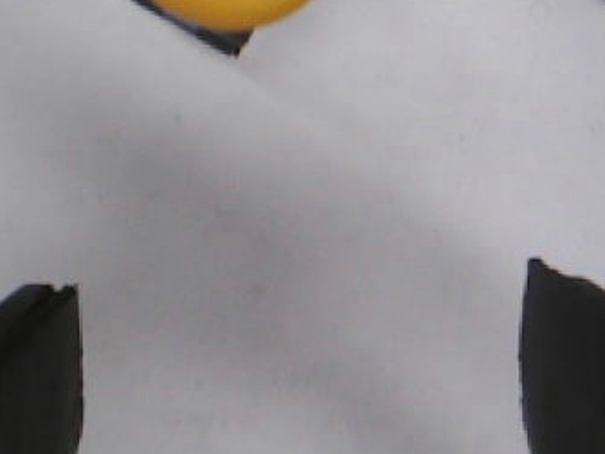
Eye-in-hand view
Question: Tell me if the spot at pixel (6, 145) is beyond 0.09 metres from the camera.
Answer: yes

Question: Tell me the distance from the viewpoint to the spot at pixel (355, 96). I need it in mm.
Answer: Maybe 219 millimetres.

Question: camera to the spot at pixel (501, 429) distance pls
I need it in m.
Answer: Maybe 0.237 metres.

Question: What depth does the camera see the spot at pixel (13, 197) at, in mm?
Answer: It's 213 millimetres away.

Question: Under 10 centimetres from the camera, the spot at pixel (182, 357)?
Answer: no

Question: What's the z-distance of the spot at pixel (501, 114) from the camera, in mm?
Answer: It's 224 millimetres away.

